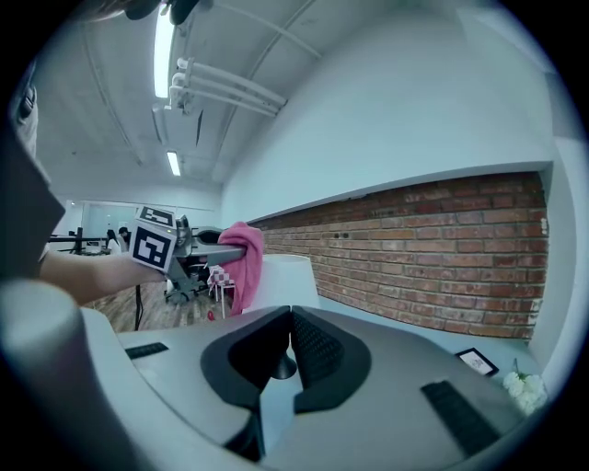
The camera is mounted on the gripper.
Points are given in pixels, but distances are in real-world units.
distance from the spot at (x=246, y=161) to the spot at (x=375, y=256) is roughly 240 centimetres
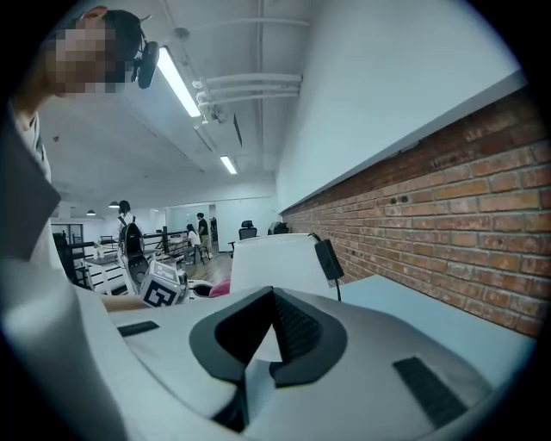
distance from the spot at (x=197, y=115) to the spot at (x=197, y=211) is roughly 384 centimetres
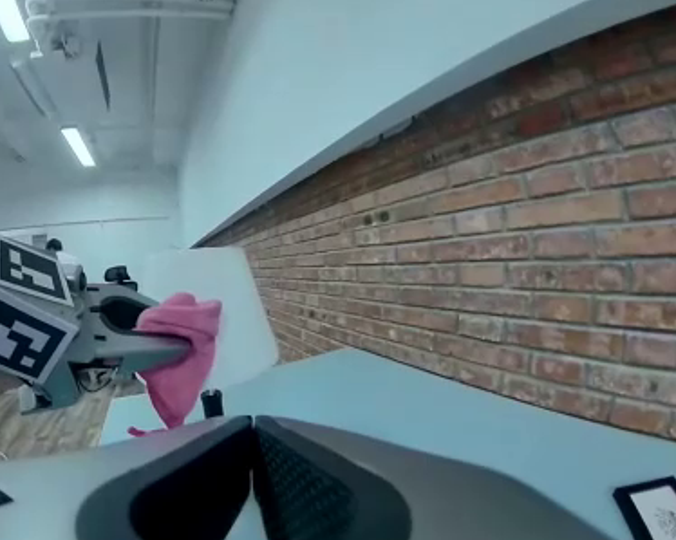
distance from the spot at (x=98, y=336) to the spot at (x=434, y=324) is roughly 71 centimetres
